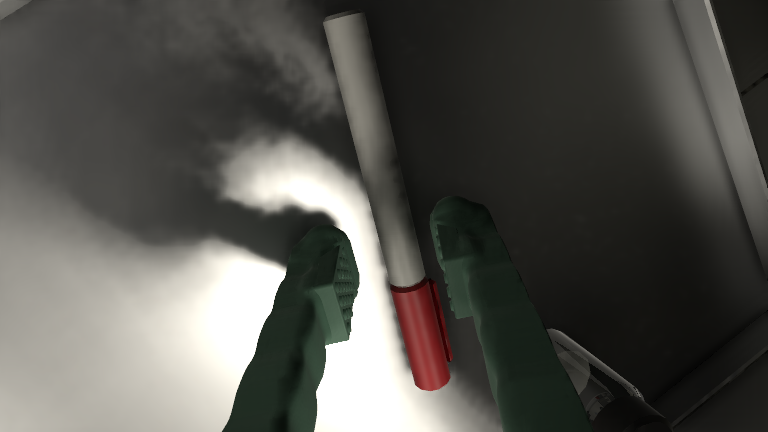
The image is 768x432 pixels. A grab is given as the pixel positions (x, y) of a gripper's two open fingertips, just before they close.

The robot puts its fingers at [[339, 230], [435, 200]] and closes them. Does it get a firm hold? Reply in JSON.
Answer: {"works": true}

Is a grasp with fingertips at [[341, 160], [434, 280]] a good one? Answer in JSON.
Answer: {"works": false, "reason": "too_narrow"}

